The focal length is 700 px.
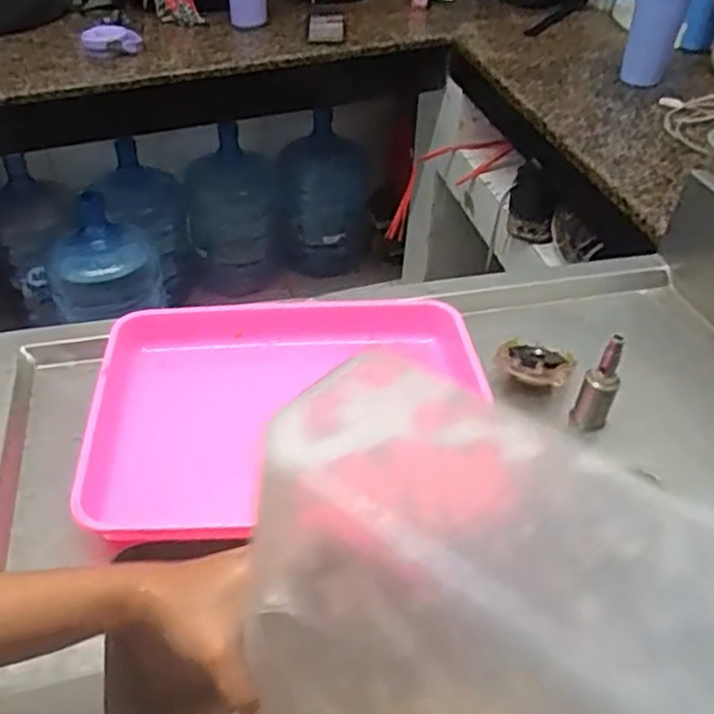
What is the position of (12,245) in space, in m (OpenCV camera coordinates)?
(-0.851, -0.275, 1.633)

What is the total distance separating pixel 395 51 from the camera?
134.6 cm

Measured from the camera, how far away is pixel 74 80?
1211 millimetres

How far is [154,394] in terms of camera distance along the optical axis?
69.5 centimetres

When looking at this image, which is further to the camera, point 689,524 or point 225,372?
point 225,372

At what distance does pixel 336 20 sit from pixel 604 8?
0.548 meters

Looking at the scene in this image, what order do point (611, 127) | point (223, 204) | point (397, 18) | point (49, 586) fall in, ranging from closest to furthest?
1. point (49, 586)
2. point (611, 127)
3. point (397, 18)
4. point (223, 204)

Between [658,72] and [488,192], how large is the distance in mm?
338

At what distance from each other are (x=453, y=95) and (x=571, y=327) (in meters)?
0.794

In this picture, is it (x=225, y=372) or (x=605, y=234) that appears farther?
(x=605, y=234)

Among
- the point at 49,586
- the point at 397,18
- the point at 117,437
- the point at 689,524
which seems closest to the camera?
the point at 689,524

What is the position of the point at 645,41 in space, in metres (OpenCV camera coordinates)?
(0.468, -0.519, 1.186)

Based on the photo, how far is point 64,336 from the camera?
68.4 cm

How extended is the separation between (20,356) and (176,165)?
1250mm

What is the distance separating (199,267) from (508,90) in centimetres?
106.7

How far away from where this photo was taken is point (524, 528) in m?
0.271

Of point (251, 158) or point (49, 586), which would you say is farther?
point (251, 158)

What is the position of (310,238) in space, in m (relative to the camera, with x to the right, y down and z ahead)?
(-0.136, -0.343, 1.991)

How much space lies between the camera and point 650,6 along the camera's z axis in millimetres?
1157

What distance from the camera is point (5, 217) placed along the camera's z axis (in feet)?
5.342

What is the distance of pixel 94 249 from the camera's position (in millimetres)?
1518

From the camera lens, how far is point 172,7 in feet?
4.666

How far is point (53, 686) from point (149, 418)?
0.931ft
